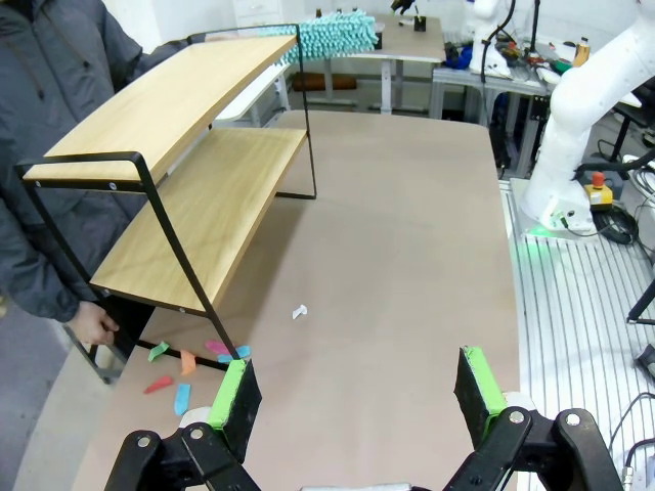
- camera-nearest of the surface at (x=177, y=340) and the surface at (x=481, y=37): surface at (x=177, y=340)
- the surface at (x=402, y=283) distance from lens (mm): 603
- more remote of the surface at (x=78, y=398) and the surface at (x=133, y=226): surface at (x=78, y=398)
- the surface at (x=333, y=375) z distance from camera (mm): 500
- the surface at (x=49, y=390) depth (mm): 1325
